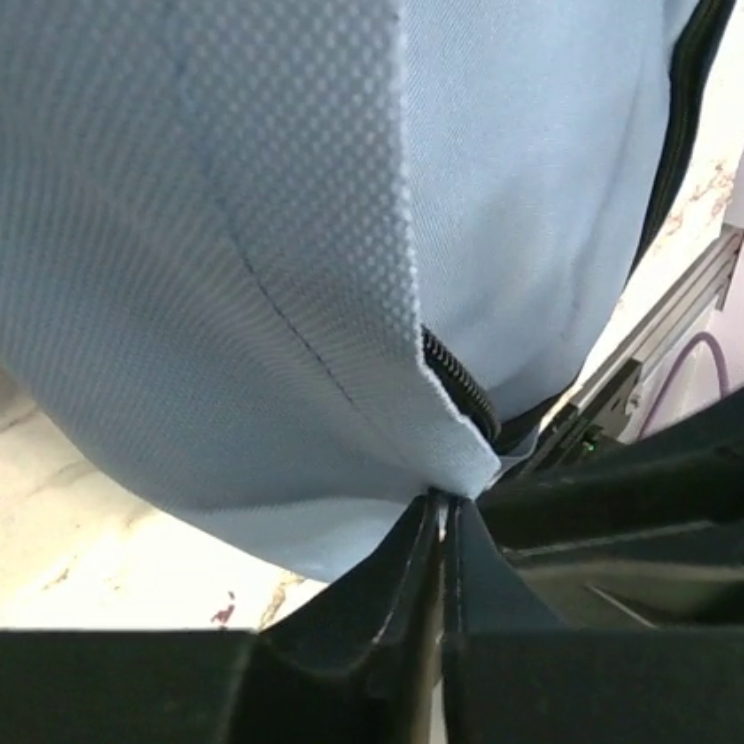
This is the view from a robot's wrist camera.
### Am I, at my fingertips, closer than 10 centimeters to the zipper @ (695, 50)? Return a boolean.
False

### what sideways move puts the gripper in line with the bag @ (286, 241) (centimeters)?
Left: 1.6 centimeters

